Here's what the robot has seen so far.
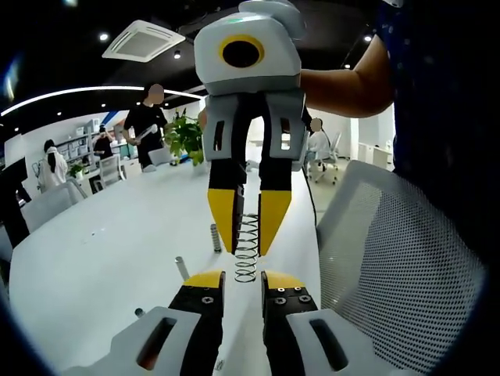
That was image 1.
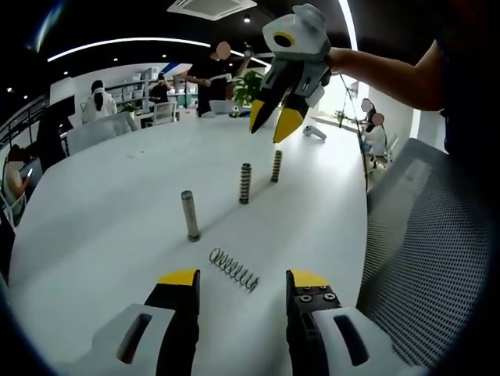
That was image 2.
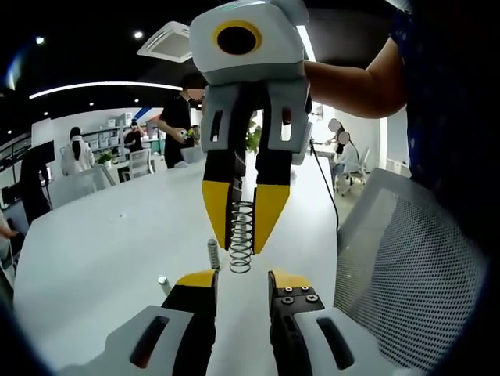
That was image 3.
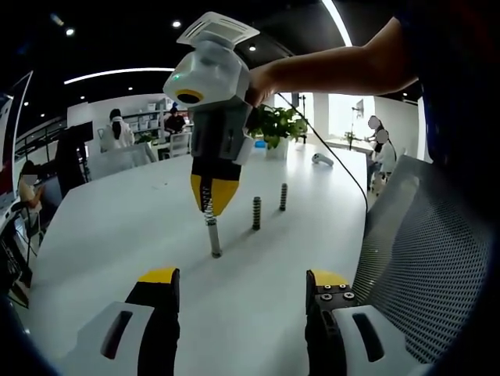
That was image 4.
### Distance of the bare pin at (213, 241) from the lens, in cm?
21.8 cm

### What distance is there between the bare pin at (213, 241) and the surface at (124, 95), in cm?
568.6 cm

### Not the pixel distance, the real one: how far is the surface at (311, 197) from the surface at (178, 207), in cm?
34.8 cm

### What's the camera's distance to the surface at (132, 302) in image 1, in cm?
16.9 cm

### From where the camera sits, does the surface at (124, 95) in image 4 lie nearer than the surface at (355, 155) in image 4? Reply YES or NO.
NO

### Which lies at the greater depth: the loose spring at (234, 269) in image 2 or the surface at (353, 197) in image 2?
The surface at (353, 197) in image 2

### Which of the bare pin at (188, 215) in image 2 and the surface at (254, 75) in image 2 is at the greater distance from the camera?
The surface at (254, 75) in image 2

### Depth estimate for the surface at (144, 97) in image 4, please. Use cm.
377.0 cm

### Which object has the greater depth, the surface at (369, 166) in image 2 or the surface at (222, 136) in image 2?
The surface at (369, 166) in image 2

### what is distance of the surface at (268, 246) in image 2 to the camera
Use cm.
17.7 cm

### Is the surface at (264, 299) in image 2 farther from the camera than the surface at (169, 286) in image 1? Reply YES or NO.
NO

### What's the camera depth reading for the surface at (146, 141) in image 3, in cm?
353.1 cm

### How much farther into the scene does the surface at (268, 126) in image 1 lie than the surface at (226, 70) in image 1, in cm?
2.6 cm

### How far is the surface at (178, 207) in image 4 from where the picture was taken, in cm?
38.2 cm

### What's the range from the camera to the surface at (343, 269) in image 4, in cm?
18.7 cm

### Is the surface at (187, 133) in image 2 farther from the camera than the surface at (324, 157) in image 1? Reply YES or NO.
NO

